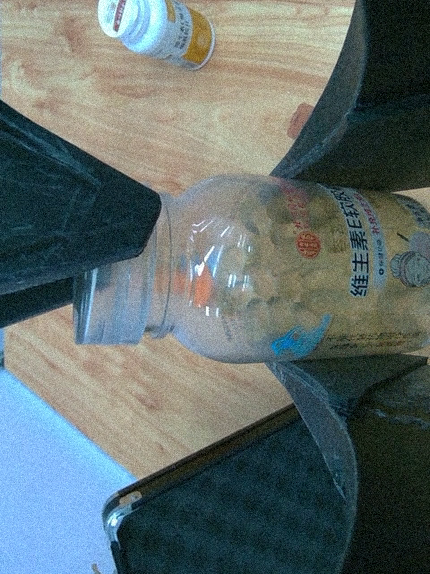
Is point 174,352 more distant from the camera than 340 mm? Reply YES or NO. YES
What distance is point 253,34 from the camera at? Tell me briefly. Estimated at 337 mm.
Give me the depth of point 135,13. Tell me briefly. 281 mm.
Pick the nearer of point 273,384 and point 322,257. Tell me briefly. Point 322,257.
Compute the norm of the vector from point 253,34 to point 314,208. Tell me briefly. Estimated: 326 mm.
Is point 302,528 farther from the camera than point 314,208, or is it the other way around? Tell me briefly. point 302,528
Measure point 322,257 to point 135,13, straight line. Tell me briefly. About 293 mm.
